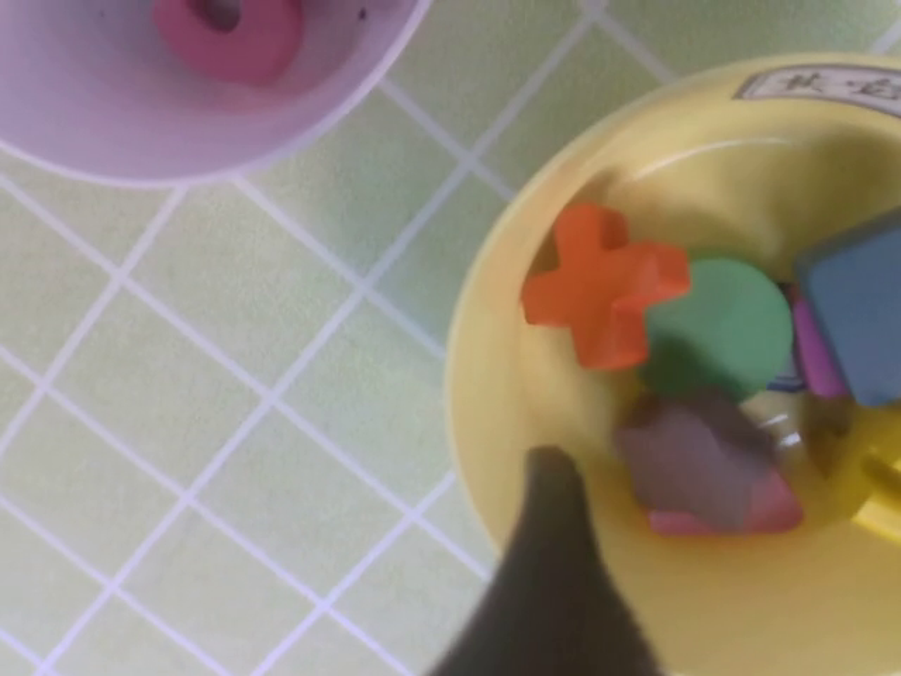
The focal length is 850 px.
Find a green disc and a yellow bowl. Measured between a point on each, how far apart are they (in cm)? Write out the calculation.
Green disc: pixel (724, 337), depth ≈ 18.7 cm
Yellow bowl: pixel (755, 158), depth ≈ 18.6 cm
Offset in the image plane ≈ 3.9 cm
Depth offset = 18.7 − 18.6 = 0.1 cm
Distance = √(offset in the image plane² + depth offset²) = √(3.9² + 0.1²) = 3.9 cm
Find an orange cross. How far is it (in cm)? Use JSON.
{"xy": [608, 278], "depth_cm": 18.0}
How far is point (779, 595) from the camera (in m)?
0.194
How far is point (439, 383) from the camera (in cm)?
21.9
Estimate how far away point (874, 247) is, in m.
0.168
